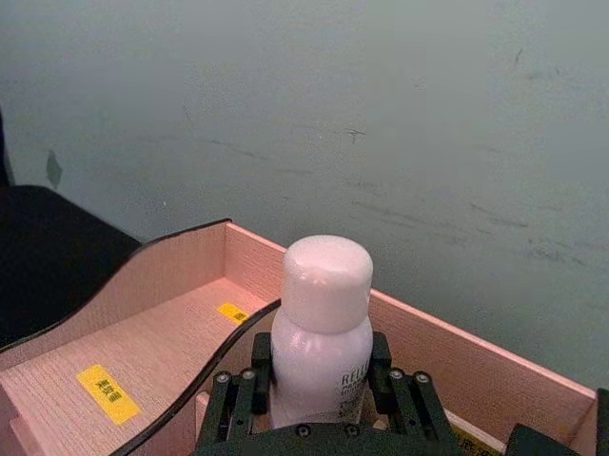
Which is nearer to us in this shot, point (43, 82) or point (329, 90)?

point (329, 90)

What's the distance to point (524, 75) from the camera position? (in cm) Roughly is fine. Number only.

24

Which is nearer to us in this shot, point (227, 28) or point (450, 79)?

point (450, 79)

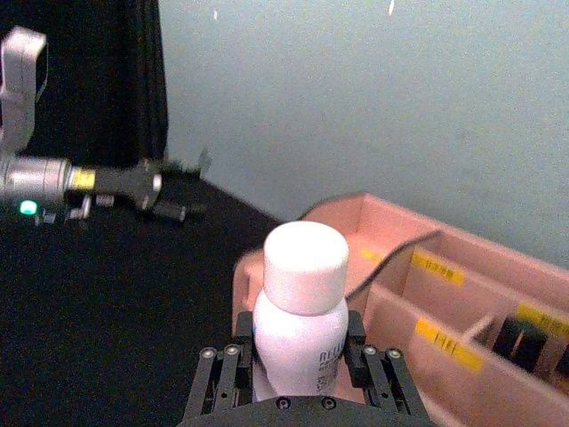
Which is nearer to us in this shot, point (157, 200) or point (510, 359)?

point (510, 359)

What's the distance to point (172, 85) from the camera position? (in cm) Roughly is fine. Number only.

94

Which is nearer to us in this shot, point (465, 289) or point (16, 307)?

point (465, 289)

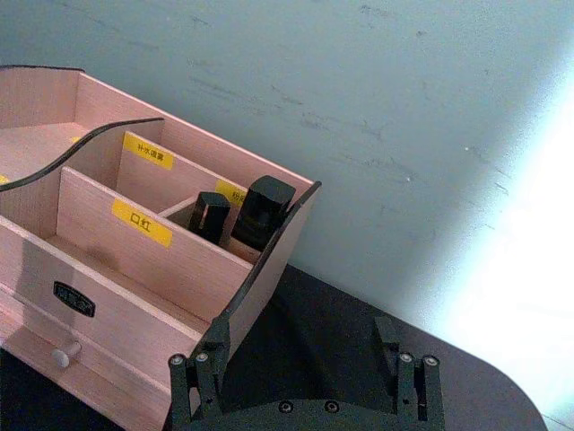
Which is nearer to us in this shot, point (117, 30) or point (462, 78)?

point (462, 78)

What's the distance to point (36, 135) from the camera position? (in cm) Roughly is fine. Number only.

32

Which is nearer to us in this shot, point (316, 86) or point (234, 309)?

point (234, 309)

